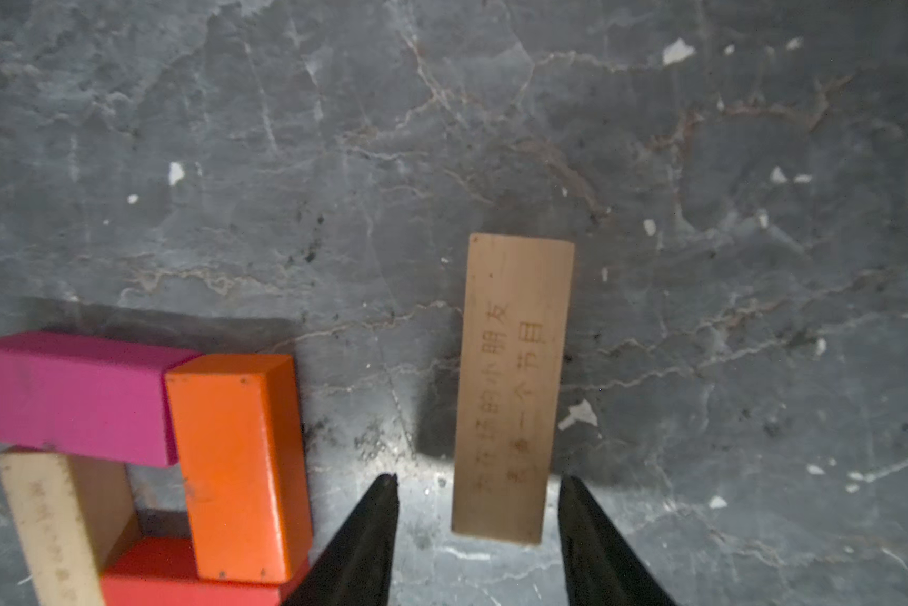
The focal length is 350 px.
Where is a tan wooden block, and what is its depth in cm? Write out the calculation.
Location: (517, 269)
Opposite edges: (459, 383), (557, 393)
Size in the image = √((557 − 459)² + (393 − 383)²) = 99 px
Physical size ≈ 2.4 cm
Depth = focal length × physical size / size in the image = 350 × 2.4 / 99 = 8.5 cm
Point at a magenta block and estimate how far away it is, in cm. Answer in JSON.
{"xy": [81, 398], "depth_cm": 9.9}
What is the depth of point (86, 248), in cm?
10.8
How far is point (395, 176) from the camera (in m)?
0.096
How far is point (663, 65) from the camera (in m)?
0.086
